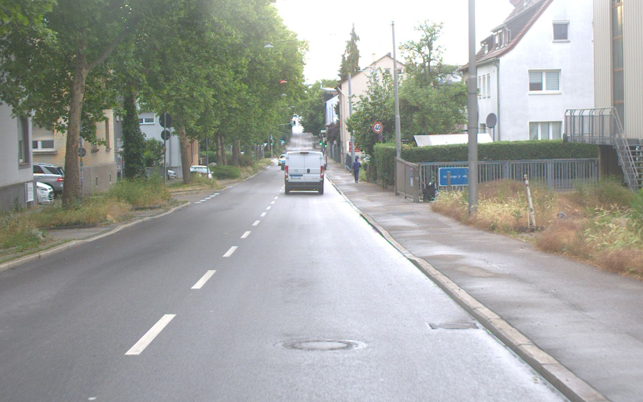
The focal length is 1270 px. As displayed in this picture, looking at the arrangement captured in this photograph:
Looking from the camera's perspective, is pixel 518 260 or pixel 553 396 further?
pixel 518 260

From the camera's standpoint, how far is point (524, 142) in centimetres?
6355

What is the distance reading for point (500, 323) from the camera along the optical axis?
1247cm

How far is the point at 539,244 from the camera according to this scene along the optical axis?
76.9 feet

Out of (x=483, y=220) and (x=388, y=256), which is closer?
(x=388, y=256)

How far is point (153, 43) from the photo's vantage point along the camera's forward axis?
149ft

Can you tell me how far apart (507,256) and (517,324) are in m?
8.83

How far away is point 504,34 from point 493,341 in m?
69.7

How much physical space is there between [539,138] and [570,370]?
55.7m

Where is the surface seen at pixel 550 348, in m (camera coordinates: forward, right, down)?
(10.57, 1.91, 1.22)

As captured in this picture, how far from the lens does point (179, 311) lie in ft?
46.5

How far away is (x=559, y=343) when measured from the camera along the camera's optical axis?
10.7 m

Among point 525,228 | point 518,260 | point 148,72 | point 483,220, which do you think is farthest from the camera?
point 148,72

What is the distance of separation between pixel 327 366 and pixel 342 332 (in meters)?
2.04

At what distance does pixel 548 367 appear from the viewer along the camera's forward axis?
31.8 feet

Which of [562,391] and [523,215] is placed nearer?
[562,391]

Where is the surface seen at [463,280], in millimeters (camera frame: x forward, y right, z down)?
(16973, 1897, 1051)

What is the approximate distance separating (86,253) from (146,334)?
11.9 meters

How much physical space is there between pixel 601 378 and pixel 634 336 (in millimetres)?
2135

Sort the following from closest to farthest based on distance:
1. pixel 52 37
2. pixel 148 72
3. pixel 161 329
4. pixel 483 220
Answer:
pixel 161 329 < pixel 483 220 < pixel 52 37 < pixel 148 72

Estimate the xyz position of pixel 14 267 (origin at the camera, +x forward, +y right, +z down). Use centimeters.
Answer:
(1976, -477, 103)

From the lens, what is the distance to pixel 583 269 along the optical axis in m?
17.8

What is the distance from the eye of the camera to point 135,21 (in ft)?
121
